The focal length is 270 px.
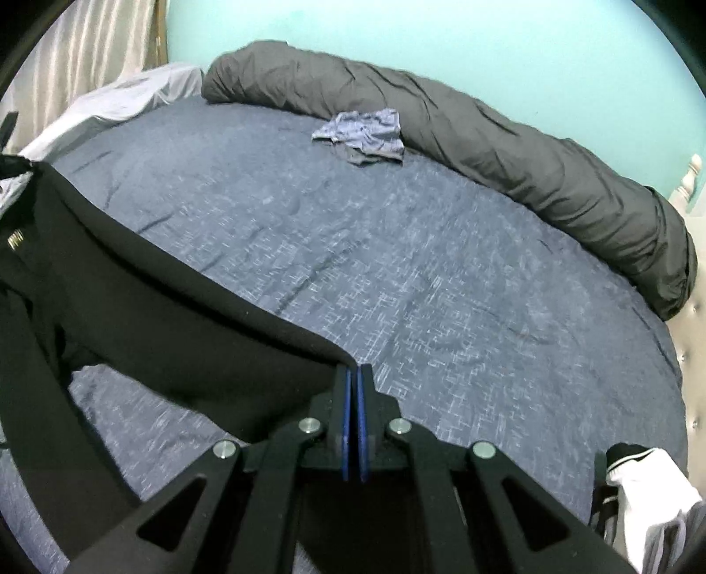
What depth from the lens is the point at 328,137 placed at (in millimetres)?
535

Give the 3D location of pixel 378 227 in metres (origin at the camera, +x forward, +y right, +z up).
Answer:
(0.374, 0.037, 0.107)

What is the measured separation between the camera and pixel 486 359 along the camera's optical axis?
0.270m

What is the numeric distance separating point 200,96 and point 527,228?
4.244 feet

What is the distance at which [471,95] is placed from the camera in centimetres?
61.3

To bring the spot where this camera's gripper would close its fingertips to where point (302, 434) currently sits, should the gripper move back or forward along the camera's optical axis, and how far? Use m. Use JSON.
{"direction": "back", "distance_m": 0.056}

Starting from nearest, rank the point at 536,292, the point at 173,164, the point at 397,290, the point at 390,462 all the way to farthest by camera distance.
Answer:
the point at 390,462, the point at 397,290, the point at 536,292, the point at 173,164

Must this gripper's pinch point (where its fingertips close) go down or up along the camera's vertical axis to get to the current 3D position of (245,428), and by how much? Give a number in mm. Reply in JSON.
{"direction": "down", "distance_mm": 60}

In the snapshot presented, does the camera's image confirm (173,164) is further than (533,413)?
Yes

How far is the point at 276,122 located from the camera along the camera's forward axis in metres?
0.579

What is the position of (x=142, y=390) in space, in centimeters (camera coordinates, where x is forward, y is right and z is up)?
(18.2, -19.1, -7.9)

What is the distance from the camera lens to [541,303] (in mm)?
344

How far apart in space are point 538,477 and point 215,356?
329mm

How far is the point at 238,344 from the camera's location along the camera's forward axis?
193 millimetres

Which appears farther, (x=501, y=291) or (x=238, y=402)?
(x=501, y=291)

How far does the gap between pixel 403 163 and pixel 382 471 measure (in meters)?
0.602

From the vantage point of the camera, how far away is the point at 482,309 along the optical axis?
12.37 inches

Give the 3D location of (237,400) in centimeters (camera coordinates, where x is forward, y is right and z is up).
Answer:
(18.4, -8.8, -7.4)

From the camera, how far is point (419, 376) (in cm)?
24.7

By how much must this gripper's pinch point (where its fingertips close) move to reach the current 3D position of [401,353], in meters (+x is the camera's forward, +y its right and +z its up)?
(0.129, 0.047, -0.013)

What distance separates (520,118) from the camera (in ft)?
1.918

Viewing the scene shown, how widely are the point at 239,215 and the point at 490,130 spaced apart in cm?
61.2

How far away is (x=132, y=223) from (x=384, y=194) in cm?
41.8

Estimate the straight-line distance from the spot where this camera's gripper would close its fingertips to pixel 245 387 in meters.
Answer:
0.102

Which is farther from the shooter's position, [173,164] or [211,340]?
[173,164]

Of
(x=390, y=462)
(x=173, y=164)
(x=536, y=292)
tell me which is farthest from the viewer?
(x=173, y=164)

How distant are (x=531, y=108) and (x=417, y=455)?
97.2 cm
